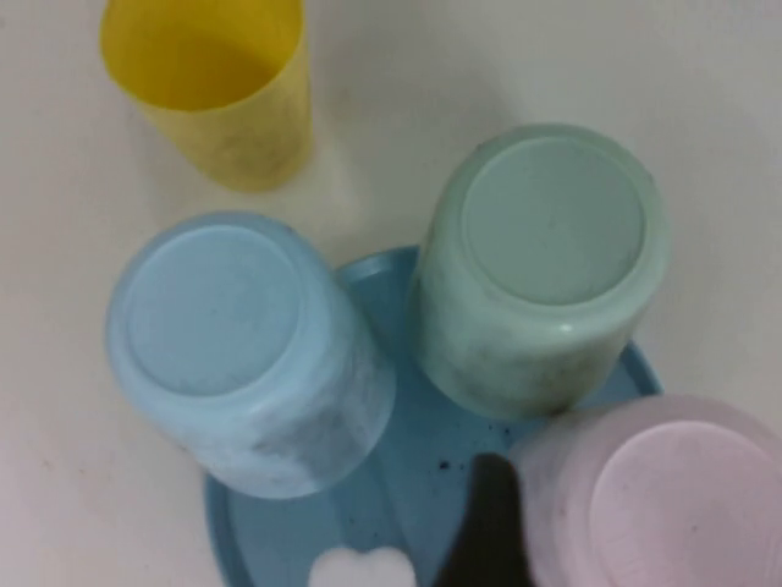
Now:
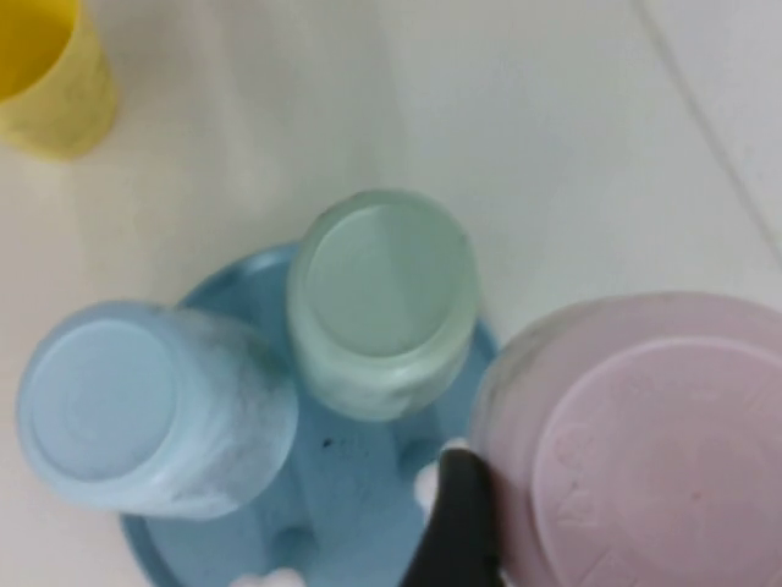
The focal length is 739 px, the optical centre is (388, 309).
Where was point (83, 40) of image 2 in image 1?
[300, 43]
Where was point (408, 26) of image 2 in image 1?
[602, 42]
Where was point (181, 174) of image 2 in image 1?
[370, 200]
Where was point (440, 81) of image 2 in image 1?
[641, 93]
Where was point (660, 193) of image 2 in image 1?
out of view
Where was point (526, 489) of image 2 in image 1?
moved
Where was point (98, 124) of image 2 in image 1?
[294, 147]
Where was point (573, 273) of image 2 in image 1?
out of view
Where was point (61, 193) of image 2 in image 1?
hidden
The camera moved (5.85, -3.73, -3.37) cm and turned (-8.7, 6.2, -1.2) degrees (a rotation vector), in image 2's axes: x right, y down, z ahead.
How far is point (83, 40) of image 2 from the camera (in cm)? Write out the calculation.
Match in image 1: (300, 43)
Lens distortion: small
Without the rotation = (300, 43) rotated by (8.7, -6.2, 1.2) degrees = (215, -102)
Shift in y = -102 - 40 = -142 px
Pixels from centre = -102 - 309 = -411 px
Depth = (focal length * move down - pixels from centre * move ahead) / shift = (739 * (-3.73) - (-411) * (-3.37)) / (-142) = (-2756.47 - 1385.07) / (-142) = -4141.54 / (-142) = 29.2 cm
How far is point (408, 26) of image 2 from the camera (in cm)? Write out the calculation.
Match in image 1: (602, 42)
Lens distortion: small
Without the rotation = (602, 42) rotated by (8.7, -6.2, 1.2) degrees = (536, -80)
Shift in x = 536 - 408 = 128 px
Pixels from centre = 536 - 388 = 148 px
Depth = (focal length * move right - pixels from centre * move ahead) / shift = (739 * 5.85 - 148 * (-3.37)) / 128 = (4323.15 - (-498.76)) / 128 = 4821.91 / 128 = 37.7 cm
